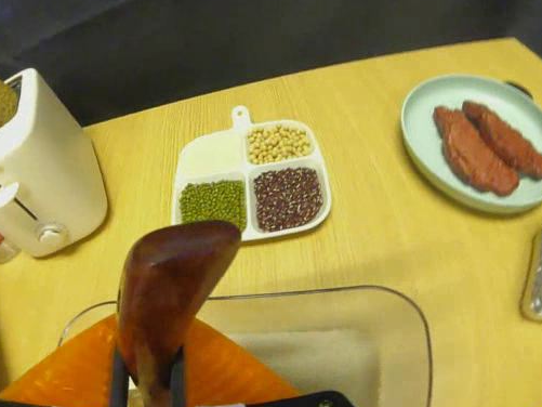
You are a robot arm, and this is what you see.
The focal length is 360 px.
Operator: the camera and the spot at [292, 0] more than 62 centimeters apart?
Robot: Nope.
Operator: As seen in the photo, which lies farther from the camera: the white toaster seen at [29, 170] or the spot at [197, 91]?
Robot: The spot at [197, 91].
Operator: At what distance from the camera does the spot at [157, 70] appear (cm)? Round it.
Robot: ~51 centimeters.
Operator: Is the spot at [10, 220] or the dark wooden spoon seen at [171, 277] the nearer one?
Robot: The dark wooden spoon seen at [171, 277].
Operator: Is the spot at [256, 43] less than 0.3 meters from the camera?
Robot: Nope.
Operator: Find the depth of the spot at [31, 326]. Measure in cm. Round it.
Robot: ~28 centimeters.
